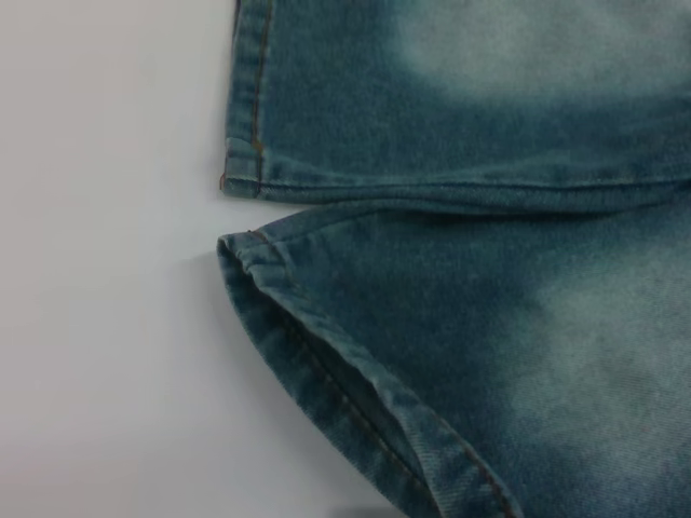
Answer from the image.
Checking: how far is the surface at <282, 480> from my camera right now?
Answer:
19.8 cm.
From the camera's point of view, is the surface at <503, 422> or the surface at <653, 158> farther away?
Answer:
The surface at <653, 158>.
Give me the range from the camera to the surface at <235, 331>.
Answer:
22.1 cm.
